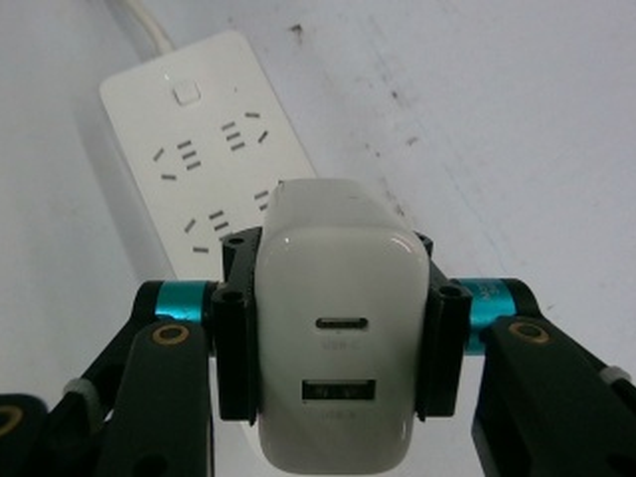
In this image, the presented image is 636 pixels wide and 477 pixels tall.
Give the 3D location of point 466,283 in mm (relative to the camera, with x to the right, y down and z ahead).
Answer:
(30, 9, 90)

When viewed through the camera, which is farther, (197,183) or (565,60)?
(565,60)

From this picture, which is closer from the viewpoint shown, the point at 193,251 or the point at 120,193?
the point at 193,251

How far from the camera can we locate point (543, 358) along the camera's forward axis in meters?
0.068

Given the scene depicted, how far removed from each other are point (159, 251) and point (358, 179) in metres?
0.122

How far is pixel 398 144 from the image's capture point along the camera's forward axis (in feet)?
0.873

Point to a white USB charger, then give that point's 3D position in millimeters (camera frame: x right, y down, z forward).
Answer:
[340, 328], at (4, 16, 77)

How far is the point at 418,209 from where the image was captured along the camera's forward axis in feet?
0.848

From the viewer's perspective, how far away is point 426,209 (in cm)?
25.9

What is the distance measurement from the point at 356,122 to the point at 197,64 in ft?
0.324

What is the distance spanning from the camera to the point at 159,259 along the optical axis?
0.770 ft

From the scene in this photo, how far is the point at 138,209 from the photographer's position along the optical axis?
9.40 inches

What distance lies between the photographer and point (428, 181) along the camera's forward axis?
26.3cm

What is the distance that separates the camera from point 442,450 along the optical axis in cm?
23.1

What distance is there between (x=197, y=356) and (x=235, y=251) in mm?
32

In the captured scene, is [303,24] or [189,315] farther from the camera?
[303,24]

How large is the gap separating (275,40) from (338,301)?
0.786ft

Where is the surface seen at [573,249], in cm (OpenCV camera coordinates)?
(14.7, 0.6, 26.4)
